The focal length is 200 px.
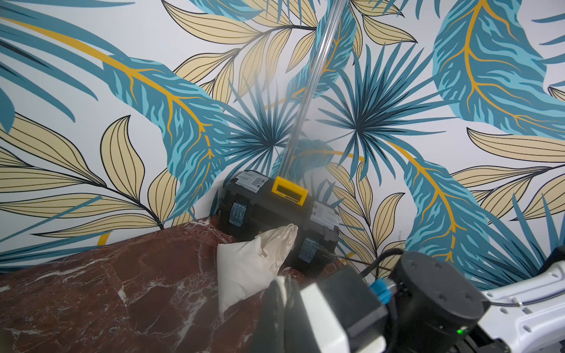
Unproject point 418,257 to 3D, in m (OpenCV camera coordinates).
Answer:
(0.126, 0.070, 0.183)

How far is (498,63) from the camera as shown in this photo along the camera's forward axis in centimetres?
50.5

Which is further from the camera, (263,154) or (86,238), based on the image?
(263,154)

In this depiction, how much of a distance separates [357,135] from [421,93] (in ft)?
0.74

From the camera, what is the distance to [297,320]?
0.222 feet

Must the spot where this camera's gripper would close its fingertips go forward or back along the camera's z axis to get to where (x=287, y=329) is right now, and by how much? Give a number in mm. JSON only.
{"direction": "back", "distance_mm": 31}

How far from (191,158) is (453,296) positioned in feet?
2.13

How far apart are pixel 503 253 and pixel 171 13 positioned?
101.1cm

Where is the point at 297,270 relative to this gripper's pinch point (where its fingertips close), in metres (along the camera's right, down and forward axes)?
(0.052, 0.257, 0.591)

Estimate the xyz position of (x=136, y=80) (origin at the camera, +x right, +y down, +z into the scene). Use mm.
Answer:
(-324, -199, 440)

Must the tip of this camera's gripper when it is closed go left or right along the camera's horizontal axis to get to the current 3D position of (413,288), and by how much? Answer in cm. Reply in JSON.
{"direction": "right", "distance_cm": 10.2}

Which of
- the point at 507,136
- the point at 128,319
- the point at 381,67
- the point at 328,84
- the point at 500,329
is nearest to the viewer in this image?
the point at 500,329

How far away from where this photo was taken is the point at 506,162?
1.697ft

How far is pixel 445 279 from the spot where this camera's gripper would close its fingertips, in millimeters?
157

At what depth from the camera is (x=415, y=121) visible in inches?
24.95

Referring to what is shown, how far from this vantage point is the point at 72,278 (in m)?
0.45

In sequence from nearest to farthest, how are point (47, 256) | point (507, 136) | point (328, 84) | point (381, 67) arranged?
point (47, 256) → point (507, 136) → point (381, 67) → point (328, 84)

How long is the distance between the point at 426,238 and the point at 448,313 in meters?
0.64

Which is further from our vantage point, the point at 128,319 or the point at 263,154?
the point at 263,154

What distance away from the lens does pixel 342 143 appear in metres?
0.80

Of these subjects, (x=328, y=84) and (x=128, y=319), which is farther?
(x=328, y=84)

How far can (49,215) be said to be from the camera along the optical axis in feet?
1.41

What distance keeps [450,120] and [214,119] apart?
0.71 metres

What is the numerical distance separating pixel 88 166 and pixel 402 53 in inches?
36.01

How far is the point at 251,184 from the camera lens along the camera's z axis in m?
0.69

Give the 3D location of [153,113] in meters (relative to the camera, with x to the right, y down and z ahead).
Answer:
(-0.320, -0.147, 0.493)

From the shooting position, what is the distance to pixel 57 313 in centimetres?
39.2
